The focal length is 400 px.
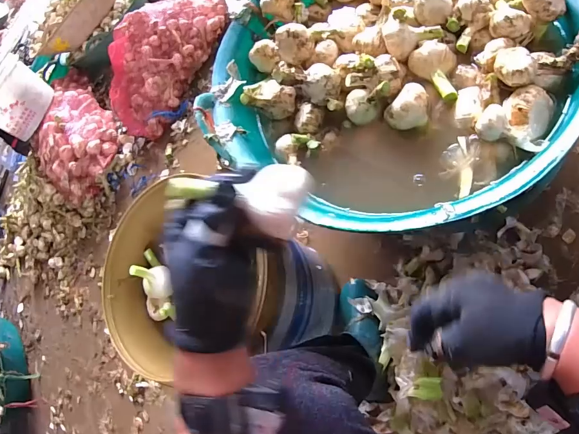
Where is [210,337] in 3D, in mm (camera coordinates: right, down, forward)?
(-59, 84, 271)

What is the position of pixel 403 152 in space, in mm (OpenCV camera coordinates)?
(140, -82, 476)

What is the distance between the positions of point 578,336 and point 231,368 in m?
0.255

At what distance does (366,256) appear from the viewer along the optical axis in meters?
0.805

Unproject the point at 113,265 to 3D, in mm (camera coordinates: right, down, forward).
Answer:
(-304, 78, 628)

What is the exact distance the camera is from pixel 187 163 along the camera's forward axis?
1.135 m

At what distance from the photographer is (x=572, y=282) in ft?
1.933

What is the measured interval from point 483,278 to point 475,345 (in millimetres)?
55

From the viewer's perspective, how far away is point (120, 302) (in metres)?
0.617

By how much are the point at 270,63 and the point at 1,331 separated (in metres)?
1.354

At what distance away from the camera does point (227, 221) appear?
0.278m

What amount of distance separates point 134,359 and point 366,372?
13.79 inches

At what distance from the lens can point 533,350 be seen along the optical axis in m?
0.213

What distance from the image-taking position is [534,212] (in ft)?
2.153

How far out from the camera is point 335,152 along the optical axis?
522 millimetres

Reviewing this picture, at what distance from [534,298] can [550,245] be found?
508 millimetres

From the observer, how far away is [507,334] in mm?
218
